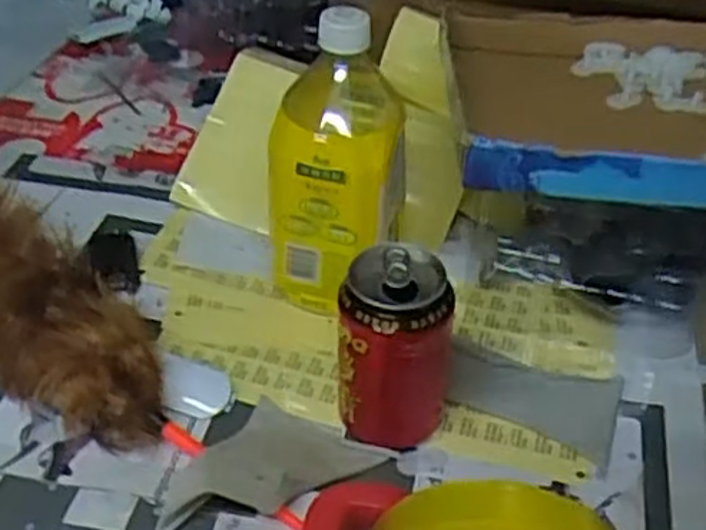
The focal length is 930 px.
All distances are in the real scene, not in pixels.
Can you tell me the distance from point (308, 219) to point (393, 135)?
0.08 meters

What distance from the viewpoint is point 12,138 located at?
825mm

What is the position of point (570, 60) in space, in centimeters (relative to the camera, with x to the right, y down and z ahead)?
(16.6, -15.6, 70.9)

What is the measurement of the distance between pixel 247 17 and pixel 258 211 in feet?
0.85

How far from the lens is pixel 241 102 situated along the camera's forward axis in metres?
0.75

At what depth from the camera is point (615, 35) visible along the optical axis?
691 mm

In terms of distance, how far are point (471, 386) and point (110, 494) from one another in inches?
8.91

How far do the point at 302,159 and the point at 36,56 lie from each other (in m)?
0.51

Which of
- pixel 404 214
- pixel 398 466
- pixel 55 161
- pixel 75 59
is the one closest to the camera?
pixel 398 466

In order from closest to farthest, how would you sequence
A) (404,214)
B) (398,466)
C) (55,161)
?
(398,466) → (404,214) → (55,161)

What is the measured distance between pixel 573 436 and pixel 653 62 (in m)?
0.29

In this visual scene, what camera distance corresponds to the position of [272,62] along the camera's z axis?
770 millimetres

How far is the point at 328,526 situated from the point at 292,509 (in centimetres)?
14.6

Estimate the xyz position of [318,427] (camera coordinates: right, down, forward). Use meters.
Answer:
(-0.021, 0.100, 0.572)

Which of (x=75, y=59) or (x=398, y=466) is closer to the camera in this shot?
(x=398, y=466)

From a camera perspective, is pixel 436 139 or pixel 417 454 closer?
pixel 417 454

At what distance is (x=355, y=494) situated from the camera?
0.40 m

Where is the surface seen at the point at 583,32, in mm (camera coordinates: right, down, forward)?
(173, -175, 698)

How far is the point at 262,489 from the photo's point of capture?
0.51 metres

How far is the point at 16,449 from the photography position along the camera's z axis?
556mm

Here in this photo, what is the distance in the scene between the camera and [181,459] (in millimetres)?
553

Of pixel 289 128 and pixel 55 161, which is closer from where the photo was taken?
pixel 289 128

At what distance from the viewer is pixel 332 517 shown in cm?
39.0
